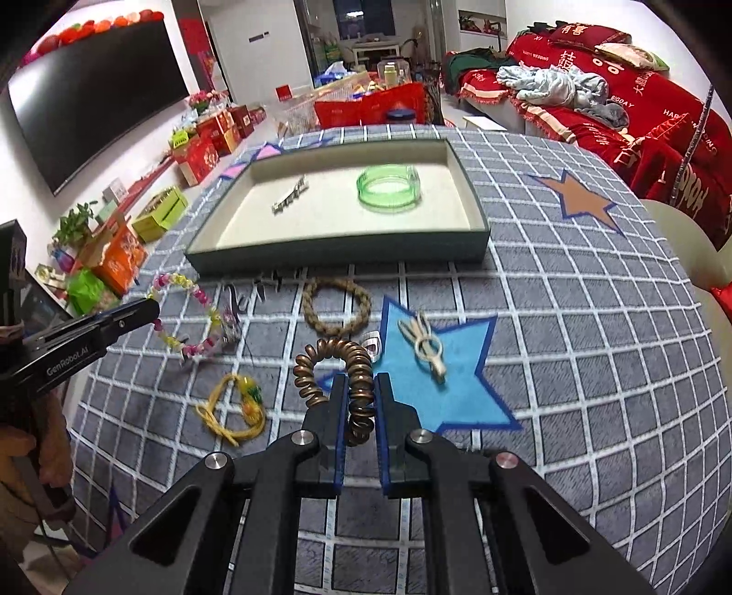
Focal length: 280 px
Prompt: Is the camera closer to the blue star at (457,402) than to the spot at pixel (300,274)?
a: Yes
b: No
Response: a: Yes

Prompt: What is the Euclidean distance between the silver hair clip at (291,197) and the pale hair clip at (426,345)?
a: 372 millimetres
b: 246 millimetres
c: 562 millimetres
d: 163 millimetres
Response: b: 246 millimetres

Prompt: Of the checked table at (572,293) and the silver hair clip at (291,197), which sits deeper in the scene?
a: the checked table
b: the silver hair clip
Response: b: the silver hair clip

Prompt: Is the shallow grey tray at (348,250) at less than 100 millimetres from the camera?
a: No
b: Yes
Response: a: No

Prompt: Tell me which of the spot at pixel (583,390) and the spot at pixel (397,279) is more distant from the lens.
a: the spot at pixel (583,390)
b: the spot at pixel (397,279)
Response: b: the spot at pixel (397,279)

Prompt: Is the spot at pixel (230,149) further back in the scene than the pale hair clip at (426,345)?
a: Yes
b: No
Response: a: Yes

